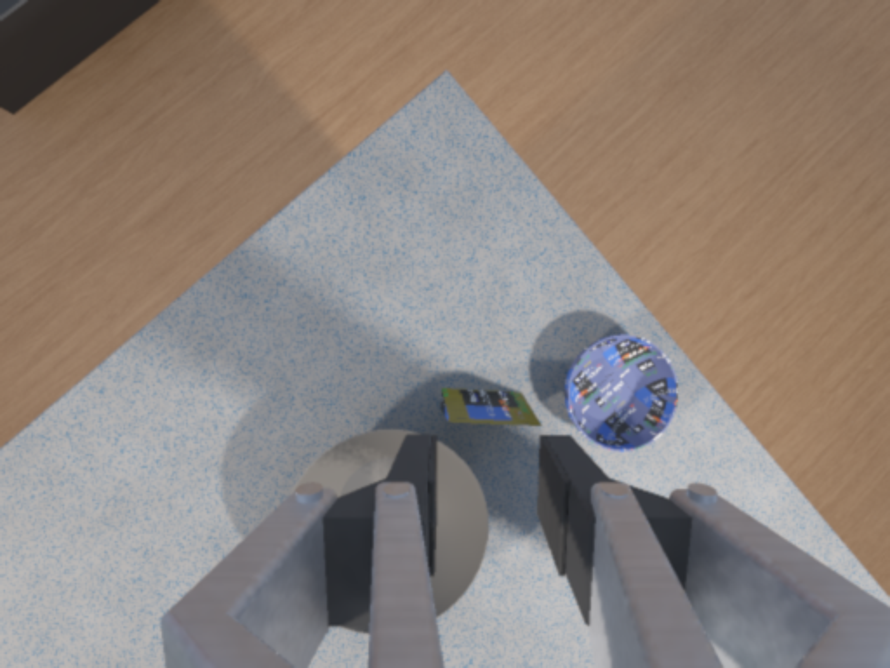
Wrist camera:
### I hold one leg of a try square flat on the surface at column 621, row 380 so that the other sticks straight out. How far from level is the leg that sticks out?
Roughly 90°.

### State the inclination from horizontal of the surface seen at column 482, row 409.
Roughly 73°.

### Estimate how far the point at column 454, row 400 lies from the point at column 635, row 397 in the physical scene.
Roughly 8 inches.

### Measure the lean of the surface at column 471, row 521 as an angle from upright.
Roughly 30°.

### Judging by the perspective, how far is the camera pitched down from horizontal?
Roughly 83°.

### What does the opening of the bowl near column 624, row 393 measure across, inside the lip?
Roughly 4 inches.

